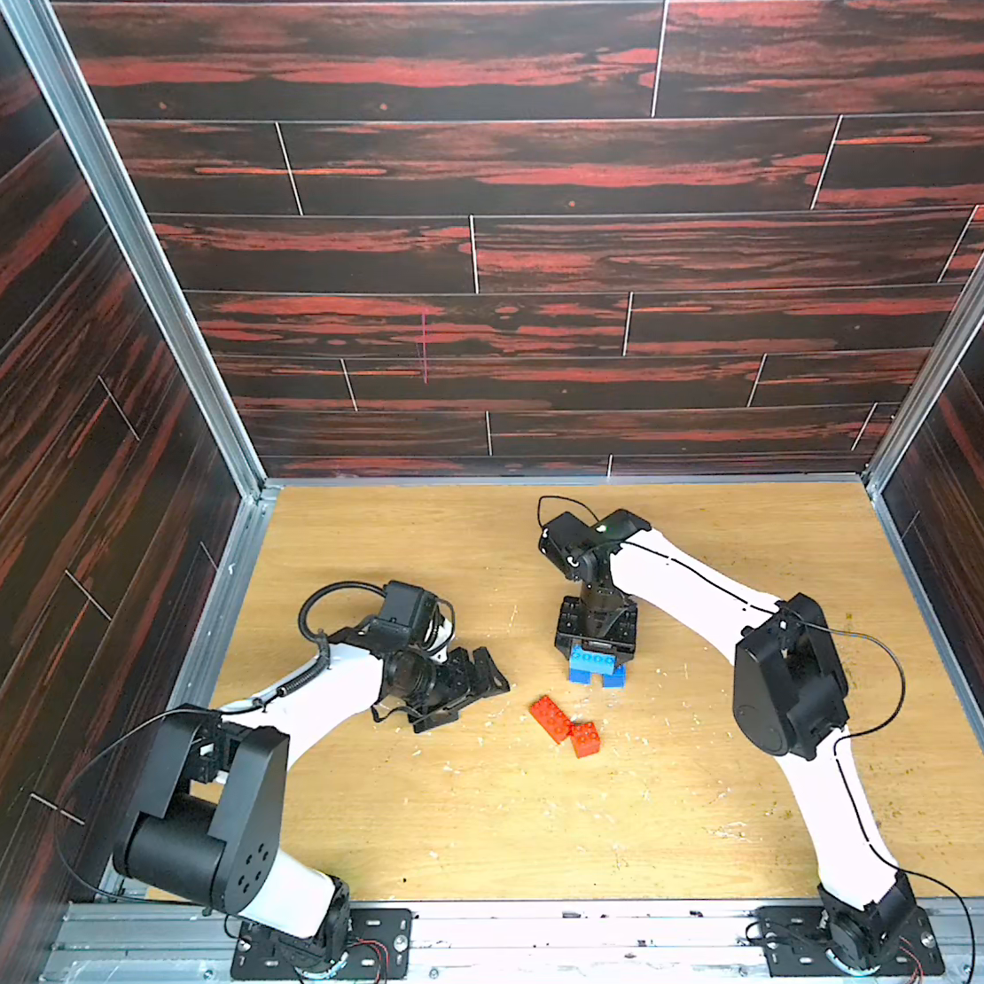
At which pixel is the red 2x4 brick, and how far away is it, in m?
(554, 722), 0.910 m
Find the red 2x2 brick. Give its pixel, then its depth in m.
(587, 739), 0.874 m
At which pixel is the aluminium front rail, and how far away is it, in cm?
(660, 957), 74.8 cm
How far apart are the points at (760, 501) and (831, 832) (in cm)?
69.2
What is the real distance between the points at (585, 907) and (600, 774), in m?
0.163
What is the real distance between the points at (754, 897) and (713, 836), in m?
0.080
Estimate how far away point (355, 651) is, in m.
0.646
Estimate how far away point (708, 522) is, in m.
1.164
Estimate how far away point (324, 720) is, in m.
0.565
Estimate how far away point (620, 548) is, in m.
0.693
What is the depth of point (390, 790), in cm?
87.9
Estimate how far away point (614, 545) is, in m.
0.697
